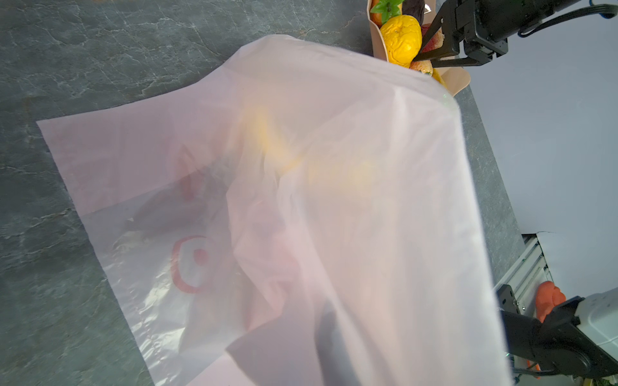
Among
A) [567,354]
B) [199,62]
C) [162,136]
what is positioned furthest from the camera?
[567,354]

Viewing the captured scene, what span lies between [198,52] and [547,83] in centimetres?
68.3

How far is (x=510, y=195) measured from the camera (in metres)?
0.563

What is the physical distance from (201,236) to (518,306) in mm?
615

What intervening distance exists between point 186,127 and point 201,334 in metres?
0.192

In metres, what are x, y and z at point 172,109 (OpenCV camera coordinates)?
(-0.147, -0.079, 0.227)

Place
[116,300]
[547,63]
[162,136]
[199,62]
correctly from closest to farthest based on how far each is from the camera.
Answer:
[116,300]
[162,136]
[199,62]
[547,63]

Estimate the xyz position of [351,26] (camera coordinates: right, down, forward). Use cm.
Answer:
(6.7, -26.8, 38.1)

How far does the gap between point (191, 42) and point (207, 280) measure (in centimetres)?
24.7

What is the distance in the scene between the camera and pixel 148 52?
227mm

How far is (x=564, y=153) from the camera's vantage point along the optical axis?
482 mm

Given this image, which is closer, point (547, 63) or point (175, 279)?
point (175, 279)

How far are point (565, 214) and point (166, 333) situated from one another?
0.797m

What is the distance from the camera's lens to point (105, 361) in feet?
0.564

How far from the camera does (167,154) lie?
217 millimetres

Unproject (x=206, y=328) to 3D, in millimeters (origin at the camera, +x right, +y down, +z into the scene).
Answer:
(-100, 122, 204)

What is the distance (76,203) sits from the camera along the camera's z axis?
0.592 ft

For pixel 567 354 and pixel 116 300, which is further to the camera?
pixel 567 354

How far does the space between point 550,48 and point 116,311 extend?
810mm

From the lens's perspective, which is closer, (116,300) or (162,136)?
(116,300)

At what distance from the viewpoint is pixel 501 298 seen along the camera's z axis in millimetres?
431

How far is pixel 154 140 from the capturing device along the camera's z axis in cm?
21.5

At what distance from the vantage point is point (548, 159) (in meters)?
0.500
